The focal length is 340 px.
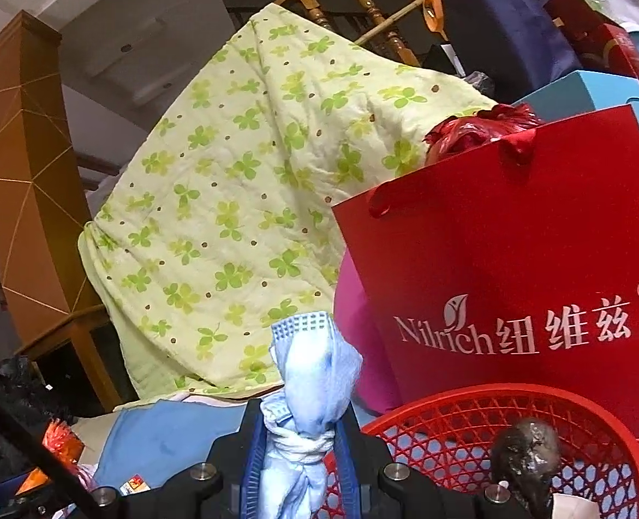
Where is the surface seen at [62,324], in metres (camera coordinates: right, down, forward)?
(-0.929, 0.196, 0.937)

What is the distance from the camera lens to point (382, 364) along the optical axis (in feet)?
1.565

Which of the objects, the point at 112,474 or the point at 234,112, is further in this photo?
the point at 234,112

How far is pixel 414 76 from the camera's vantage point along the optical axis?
68.1cm

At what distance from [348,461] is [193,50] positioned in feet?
11.695

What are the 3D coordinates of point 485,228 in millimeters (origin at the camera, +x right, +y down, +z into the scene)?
(124, -27, 229)

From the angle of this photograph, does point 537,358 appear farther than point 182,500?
Yes

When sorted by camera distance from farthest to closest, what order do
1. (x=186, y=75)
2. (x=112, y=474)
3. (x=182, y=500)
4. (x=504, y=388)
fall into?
(x=186, y=75)
(x=112, y=474)
(x=504, y=388)
(x=182, y=500)

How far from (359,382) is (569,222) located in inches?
16.74

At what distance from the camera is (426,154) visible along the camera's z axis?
0.563m

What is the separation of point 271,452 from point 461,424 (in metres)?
0.214

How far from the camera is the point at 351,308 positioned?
21.99 inches

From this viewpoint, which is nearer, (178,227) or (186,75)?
(178,227)

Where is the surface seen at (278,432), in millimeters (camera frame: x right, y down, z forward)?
(-14, 58, 102)

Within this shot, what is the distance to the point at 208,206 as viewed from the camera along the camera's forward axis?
1.144 meters

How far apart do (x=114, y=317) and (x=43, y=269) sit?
359 mm

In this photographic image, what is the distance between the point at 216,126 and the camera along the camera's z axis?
45.76 inches

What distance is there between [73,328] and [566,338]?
1.319 meters

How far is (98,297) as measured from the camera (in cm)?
115.2

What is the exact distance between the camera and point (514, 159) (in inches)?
7.85

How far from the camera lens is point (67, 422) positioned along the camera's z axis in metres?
0.798

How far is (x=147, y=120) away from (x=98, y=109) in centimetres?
82.3

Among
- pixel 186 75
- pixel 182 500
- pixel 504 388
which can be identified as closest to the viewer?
pixel 182 500
